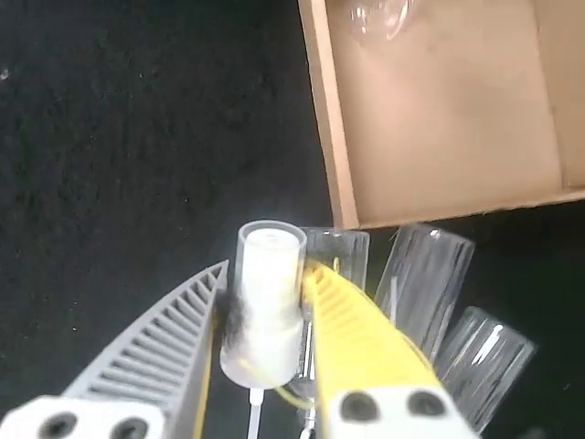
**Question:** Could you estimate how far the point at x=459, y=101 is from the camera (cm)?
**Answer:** About 26.9 cm.

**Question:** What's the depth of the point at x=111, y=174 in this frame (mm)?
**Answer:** About 267 mm.

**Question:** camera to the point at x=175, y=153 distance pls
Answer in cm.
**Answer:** About 26.7 cm.

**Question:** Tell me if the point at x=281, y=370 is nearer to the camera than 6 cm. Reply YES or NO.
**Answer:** NO.

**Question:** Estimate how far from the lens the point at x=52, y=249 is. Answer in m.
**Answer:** About 0.266 m.

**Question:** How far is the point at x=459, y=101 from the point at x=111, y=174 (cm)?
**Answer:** About 22.9 cm.

